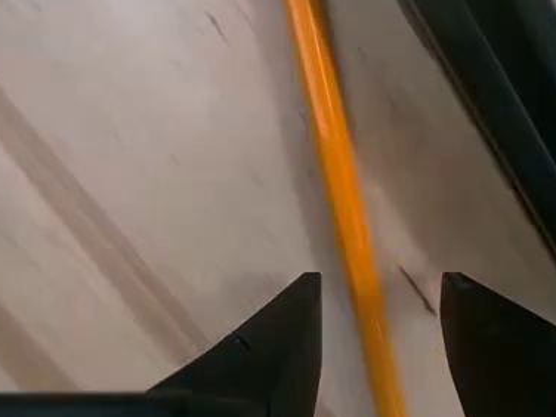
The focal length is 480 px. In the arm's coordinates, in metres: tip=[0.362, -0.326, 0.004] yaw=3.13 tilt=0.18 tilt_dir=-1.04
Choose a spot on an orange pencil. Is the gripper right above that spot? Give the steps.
Orange pencil: pixel (333, 176)
Spot straight below the gripper: (390, 279)
Offset right in the picture ≈ -0.012 m
Offset up in the picture ≈ 0.026 m
Picture right, in the arm's axes = (cos(yaw), sin(yaw)) = (cos(3.13), sin(3.13)) = (-1.000, 0.012)
Picture up, in the arm's axes = (-sin(yaw), cos(yaw)) = (-0.012, -1.000)
Move = offset right * picture right + offset up * picture up = -0.012 * (-1.000, 0.012) + 0.026 * (-0.012, -1.000) = (0.012, -0.026) m
Goal = tip + move = (0.362, -0.326) + (0.012, -0.026) = (0.374, -0.352) m
Distance to move = sqrt(0.012^2 + (-0.026)^2) = 0.029 m
Lined up (within 0.02 m)? 0.029 >= 0.02, so no
